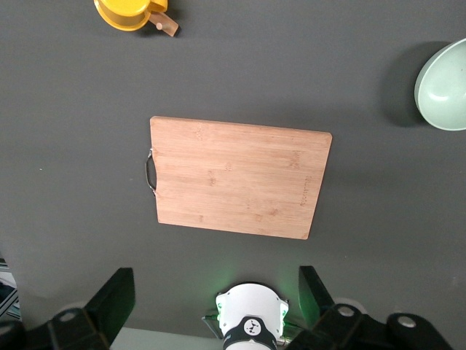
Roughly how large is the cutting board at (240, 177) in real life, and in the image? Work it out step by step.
True size ~ 32.4 cm
Edges: (156, 169), (319, 186)
Size in pixels = sqrt((319 - 156)**2 + (186 - 169)**2) = 164 px
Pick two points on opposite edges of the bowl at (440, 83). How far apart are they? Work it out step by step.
True size ~ 11.5 cm
Edges: (440, 50), (440, 128)
Size in pixels = 128 - 50 = 78 px
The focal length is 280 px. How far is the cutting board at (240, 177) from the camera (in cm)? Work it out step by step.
Depth = focal length * true size / size in pixels = 280 * 32.4 / 164 = 55.3 cm
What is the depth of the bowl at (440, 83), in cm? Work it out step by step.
Depth = focal length * true size / size in pixels = 280 * 11.5 / 78 = 41.3 cm
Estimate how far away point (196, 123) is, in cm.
51.1
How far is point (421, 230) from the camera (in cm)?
58.6
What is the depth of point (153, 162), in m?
0.563
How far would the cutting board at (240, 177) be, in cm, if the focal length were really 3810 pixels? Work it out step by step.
Depth = focal length * true size / size in pixels = 3810 * 32.4 / 164 = 752.7 cm
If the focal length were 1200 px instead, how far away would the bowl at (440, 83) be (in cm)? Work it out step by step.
Depth = focal length * true size / size in pixels = 1200 * 11.5 / 78 = 176.9 cm
